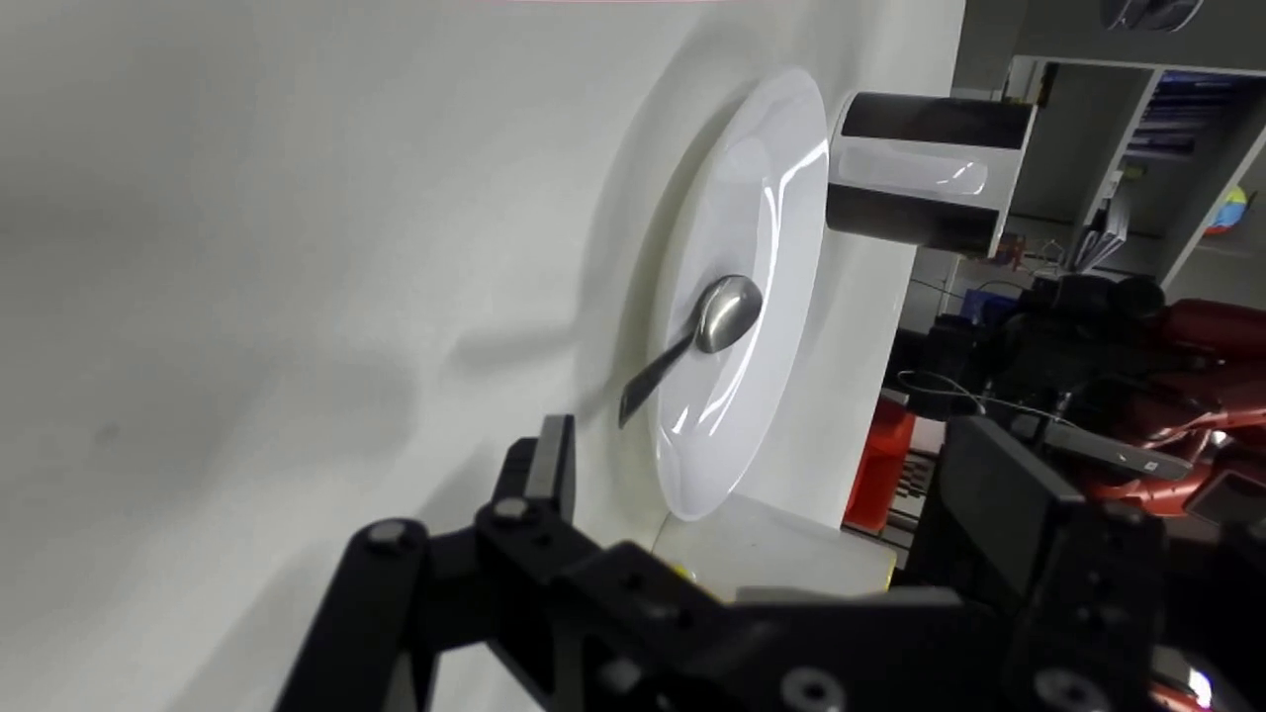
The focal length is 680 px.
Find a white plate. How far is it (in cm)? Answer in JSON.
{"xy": [754, 214], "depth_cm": 29.4}
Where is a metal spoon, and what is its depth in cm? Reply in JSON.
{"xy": [727, 308], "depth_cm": 27.2}
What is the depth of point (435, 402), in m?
0.150
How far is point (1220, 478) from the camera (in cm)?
187.9
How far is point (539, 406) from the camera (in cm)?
18.8
